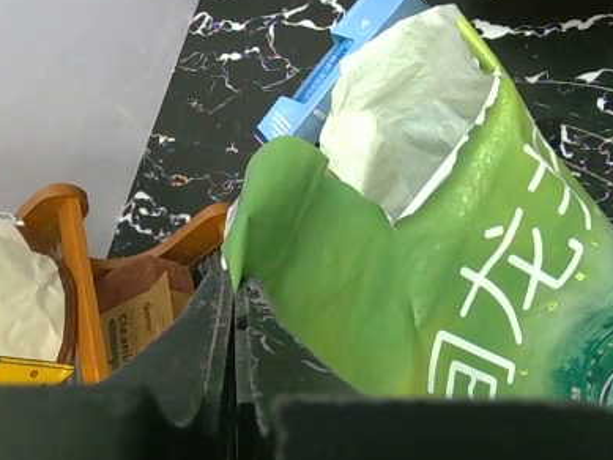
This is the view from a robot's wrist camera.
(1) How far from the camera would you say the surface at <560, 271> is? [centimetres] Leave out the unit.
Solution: 23.0
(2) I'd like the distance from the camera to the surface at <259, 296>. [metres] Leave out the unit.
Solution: 0.126
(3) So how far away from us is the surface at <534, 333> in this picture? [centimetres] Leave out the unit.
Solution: 23.0
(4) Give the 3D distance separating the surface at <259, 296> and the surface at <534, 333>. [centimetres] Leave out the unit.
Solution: 14.0
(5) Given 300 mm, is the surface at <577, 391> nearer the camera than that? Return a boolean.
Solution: True
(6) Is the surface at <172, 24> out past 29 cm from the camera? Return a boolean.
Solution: True
